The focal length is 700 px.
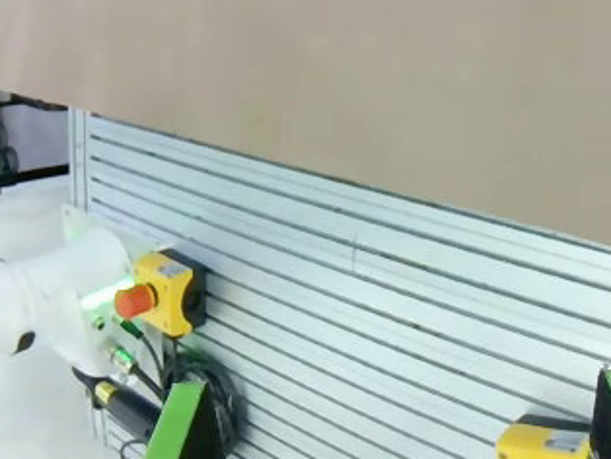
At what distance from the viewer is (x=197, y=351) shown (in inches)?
35.15

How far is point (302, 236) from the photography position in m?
0.728

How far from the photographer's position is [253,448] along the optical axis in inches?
34.07

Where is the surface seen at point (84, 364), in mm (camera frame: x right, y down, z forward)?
(-305, 186, 931)

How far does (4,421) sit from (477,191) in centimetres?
133.1

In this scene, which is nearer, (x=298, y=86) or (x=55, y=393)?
(x=298, y=86)

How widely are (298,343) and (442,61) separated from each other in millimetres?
425

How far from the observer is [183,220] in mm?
856

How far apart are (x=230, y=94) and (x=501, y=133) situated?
9.16 inches

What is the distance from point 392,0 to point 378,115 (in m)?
0.076

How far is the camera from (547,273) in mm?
551

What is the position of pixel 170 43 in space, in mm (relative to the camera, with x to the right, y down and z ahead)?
(-118, -157, 584)

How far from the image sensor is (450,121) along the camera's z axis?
42.4 centimetres

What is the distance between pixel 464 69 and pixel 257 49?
0.174 metres

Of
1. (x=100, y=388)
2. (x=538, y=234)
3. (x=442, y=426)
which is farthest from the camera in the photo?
(x=100, y=388)

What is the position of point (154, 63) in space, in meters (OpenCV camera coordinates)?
(-0.135, -0.145, 0.605)

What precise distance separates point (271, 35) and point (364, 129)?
0.349 feet

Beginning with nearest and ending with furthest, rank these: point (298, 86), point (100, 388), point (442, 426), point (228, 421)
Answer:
point (298, 86), point (442, 426), point (228, 421), point (100, 388)

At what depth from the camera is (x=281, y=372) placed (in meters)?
0.799

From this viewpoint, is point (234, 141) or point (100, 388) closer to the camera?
point (234, 141)

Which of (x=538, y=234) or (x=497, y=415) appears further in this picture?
(x=497, y=415)

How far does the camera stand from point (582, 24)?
35.5 cm

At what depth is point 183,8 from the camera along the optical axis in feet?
1.854
